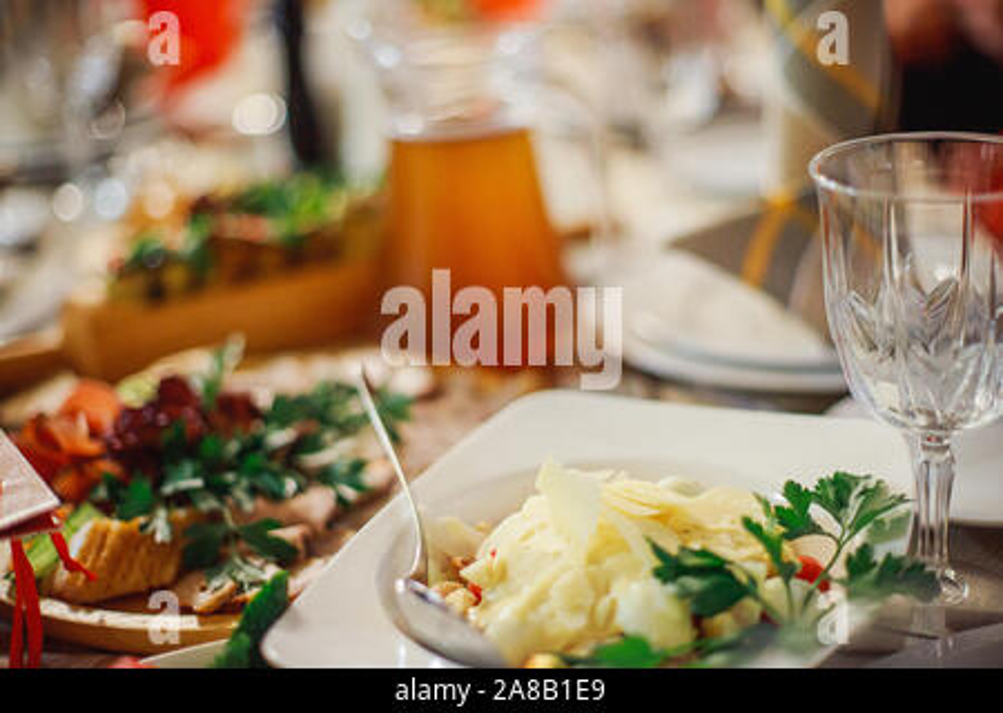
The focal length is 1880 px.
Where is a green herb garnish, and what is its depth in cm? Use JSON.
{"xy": [772, 535], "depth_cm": 65.1}
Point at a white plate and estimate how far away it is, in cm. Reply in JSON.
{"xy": [565, 437], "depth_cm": 76.8}
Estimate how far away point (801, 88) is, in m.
0.909
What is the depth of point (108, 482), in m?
0.771
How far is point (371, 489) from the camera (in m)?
0.809
